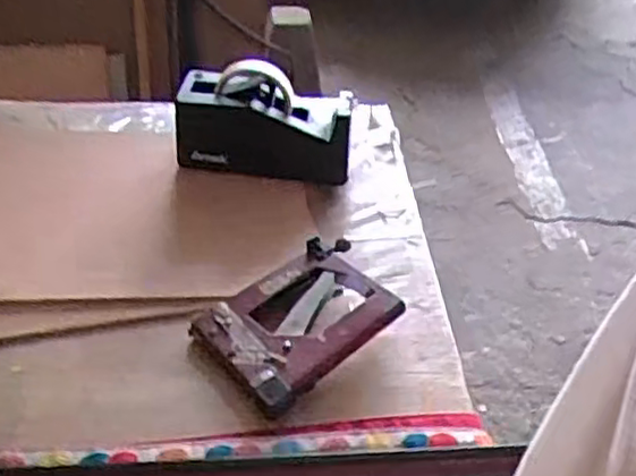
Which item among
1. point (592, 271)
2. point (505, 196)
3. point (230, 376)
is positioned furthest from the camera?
point (505, 196)

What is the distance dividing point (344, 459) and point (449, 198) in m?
1.675

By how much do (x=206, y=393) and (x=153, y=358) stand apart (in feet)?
0.211

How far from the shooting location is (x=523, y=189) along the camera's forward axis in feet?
7.432

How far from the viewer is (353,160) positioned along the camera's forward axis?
0.971 metres

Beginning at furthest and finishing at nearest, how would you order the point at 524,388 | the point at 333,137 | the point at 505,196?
1. the point at 505,196
2. the point at 524,388
3. the point at 333,137

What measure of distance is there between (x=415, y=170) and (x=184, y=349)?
5.446 ft

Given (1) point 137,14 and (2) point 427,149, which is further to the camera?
(2) point 427,149

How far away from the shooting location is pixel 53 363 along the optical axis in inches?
26.21

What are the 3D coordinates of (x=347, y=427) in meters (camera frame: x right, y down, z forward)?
(0.024, 0.155, 0.626)

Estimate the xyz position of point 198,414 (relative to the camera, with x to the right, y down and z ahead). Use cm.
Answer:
(-9.9, 14.7, 63.6)

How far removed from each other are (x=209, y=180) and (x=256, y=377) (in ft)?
1.075

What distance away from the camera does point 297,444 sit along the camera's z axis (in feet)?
2.004

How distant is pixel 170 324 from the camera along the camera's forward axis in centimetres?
71.0

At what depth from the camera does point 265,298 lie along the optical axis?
709 millimetres

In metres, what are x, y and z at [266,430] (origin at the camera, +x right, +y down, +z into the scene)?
(-0.041, 0.156, 0.621)

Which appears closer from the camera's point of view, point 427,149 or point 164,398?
point 164,398

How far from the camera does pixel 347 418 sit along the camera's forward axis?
632 mm

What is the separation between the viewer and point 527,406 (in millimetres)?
1597

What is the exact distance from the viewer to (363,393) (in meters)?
0.649

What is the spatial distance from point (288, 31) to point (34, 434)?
2139mm

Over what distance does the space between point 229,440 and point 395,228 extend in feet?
1.084

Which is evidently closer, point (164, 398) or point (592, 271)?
point (164, 398)
